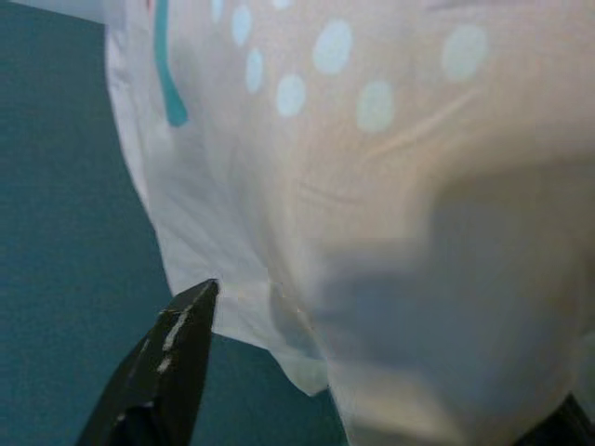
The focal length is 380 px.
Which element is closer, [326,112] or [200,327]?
[326,112]

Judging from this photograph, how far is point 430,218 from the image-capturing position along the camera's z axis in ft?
0.21

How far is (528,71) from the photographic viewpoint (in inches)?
2.58

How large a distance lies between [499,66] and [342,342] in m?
0.06

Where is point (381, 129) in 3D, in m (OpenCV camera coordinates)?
(0.015, -0.017, 0.069)

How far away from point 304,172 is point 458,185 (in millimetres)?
29

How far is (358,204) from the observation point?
2.72 inches

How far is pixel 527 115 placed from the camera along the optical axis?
0.07 meters

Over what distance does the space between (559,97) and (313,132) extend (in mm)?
43

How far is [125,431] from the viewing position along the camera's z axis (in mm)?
68

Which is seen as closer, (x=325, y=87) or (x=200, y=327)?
(x=325, y=87)

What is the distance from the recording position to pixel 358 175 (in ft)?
0.23

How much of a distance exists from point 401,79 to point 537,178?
29 millimetres

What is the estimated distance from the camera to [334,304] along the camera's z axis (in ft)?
0.25

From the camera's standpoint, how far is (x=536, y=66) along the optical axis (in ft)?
0.21

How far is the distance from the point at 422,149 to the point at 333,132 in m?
0.02

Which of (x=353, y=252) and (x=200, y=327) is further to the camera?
(x=200, y=327)

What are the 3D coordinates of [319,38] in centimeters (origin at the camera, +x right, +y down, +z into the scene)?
(0.4, -3.6, 7.3)

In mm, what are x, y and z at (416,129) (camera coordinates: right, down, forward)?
(21, -17, 69)

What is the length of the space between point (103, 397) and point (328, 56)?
0.258 feet

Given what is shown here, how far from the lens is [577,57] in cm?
6.6
